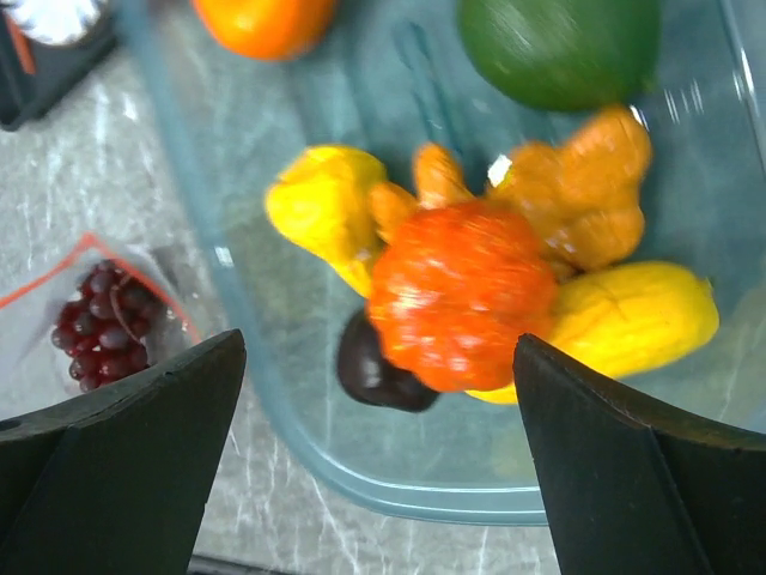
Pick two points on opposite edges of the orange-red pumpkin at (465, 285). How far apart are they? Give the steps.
Real size ≈ 7.9 cm
Edge pixels: (411, 371), (514, 211)
Apparent size = √((514 - 411)² + (371 - 211)²) = 190 px
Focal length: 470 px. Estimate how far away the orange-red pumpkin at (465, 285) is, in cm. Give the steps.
Distance = focal length × real size / apparent size = 470 × 7.9 / 190 = 19.5 cm
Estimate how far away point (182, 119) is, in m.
0.357
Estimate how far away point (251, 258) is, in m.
0.350
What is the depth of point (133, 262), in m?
0.426
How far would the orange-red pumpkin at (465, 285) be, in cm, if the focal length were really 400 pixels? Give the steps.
Distance = focal length × real size / apparent size = 400 × 7.9 / 190 = 16.6 cm
